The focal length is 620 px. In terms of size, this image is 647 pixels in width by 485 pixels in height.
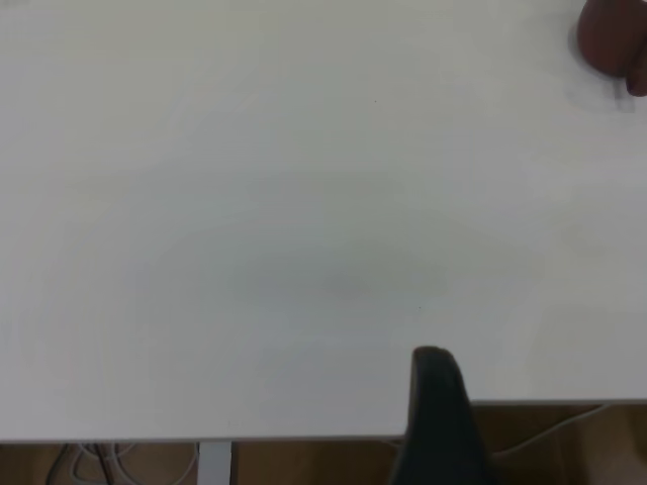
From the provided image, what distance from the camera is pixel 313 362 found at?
1.539ft

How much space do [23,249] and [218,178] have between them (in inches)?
6.61

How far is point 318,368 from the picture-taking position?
46.7 cm

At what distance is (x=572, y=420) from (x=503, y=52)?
3.007ft

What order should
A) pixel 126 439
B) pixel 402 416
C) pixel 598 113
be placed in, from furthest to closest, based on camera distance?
pixel 598 113
pixel 126 439
pixel 402 416

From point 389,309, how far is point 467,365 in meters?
0.072

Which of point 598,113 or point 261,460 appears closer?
point 598,113

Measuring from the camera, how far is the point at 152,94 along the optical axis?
0.574m

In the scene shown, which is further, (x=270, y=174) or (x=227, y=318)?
(x=270, y=174)

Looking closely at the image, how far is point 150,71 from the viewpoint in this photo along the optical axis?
1.920ft

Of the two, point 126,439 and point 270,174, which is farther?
point 270,174

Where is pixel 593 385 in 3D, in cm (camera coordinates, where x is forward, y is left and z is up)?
(45.9, -19.4, -10.0)

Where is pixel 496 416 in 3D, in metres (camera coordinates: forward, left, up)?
(1.262, -0.337, -0.339)

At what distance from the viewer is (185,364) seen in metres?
0.470

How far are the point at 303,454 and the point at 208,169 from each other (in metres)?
0.834

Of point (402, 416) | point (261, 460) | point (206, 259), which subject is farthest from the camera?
point (261, 460)

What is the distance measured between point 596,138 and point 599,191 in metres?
0.053

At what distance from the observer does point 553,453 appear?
123.6 cm

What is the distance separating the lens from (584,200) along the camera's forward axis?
1.710ft

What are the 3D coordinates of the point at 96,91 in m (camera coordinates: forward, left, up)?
(0.576, 0.216, 0.147)

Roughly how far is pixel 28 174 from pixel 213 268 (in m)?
0.189

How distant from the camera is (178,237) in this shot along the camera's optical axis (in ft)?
1.685

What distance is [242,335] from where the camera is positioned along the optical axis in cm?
47.8
